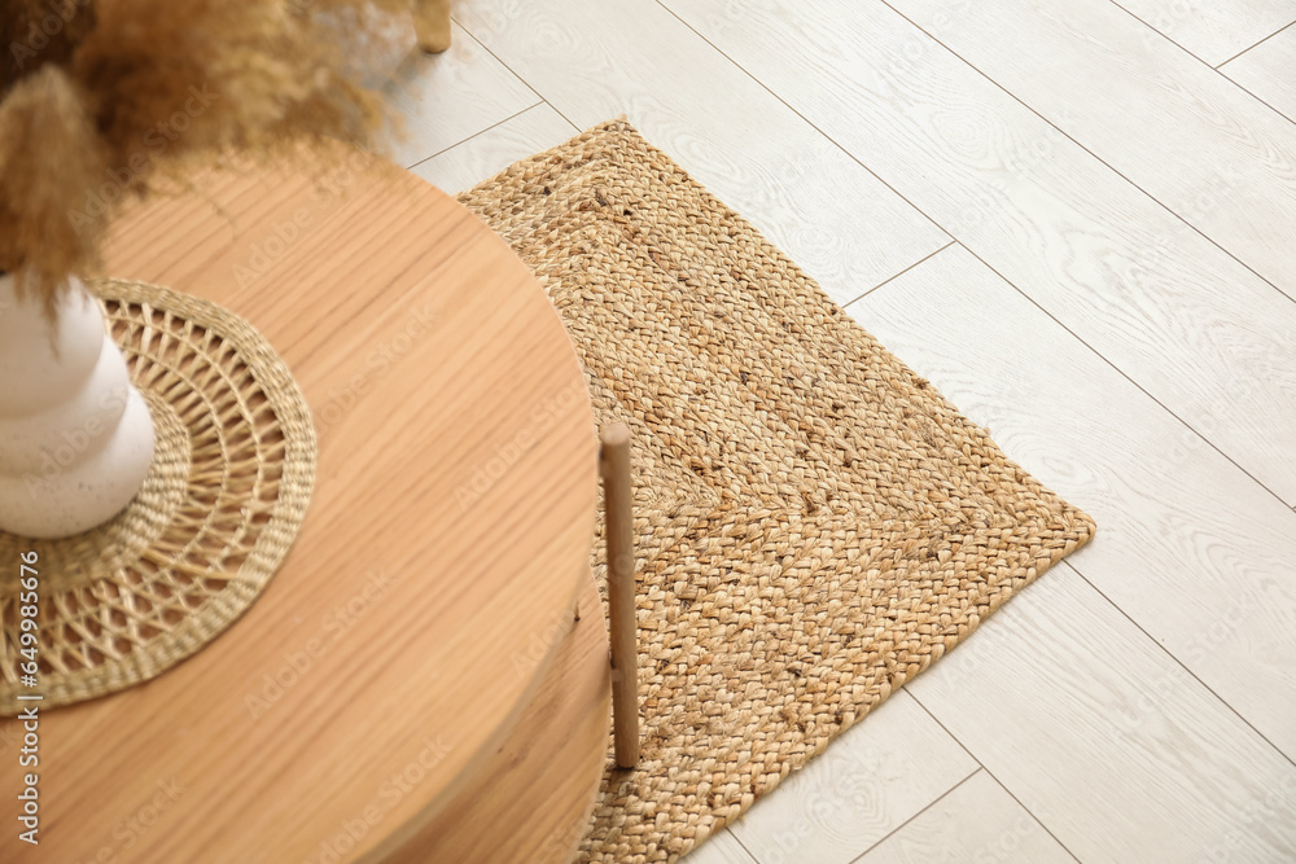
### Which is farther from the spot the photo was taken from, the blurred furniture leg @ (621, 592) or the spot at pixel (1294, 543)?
spot at pixel (1294, 543)

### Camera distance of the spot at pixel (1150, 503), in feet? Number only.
7.1

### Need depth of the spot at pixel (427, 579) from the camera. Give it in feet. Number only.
5.1

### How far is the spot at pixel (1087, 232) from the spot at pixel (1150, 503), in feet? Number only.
1.4

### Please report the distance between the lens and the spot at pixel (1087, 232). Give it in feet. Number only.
7.9

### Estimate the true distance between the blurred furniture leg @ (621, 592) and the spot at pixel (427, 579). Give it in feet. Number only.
0.7

